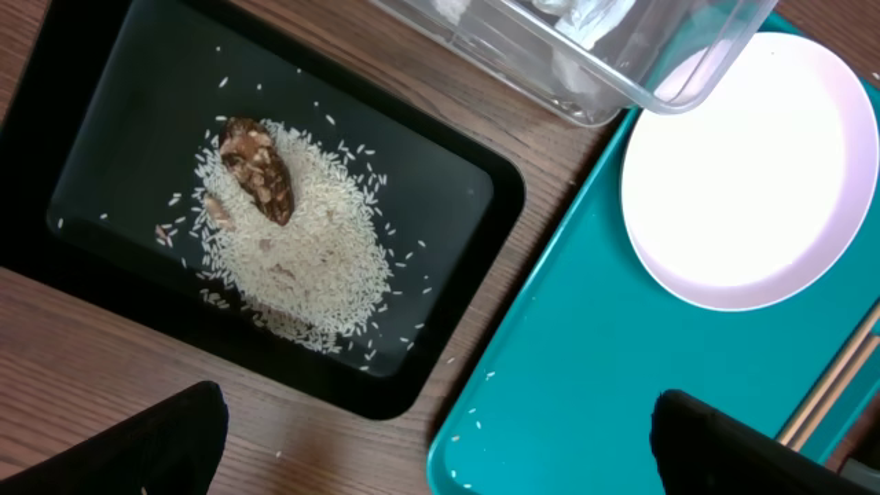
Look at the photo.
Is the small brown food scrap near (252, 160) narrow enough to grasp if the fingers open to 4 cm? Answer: Yes.
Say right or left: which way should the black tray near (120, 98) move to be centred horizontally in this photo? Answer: Right.
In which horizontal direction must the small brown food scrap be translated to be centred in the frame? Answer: Right.
